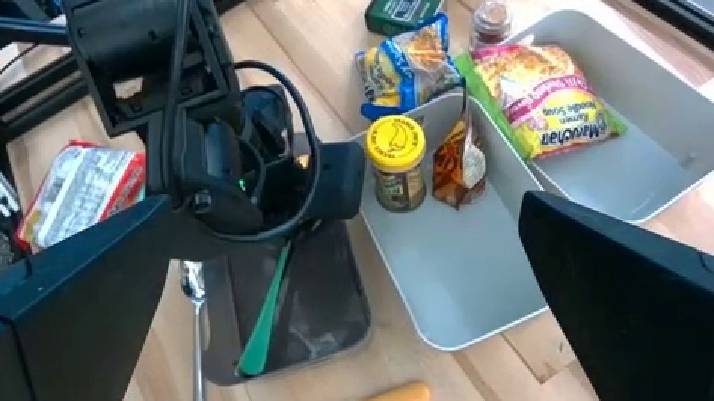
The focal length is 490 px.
Going sideways from the left border of the picture to the teal handle, would the path cross the yellow-lidded jar's horizontal position?
=> No
To make the yellow-lidded jar bump the teal handle by a sideways shove, should the shove go leftward or rightward, as the camera sees it?
=> Leftward
In a y-up frame laid over the photo, is the y component of the offset vector from the noodle packet seen at (x=408, y=67) toward the teal handle negative or positive?
=> Negative
Which side of the noodle packet seen at (x=408, y=67) do I put my fingers on to slide it closer to the gripper, right or left, in the camera view?
=> Right
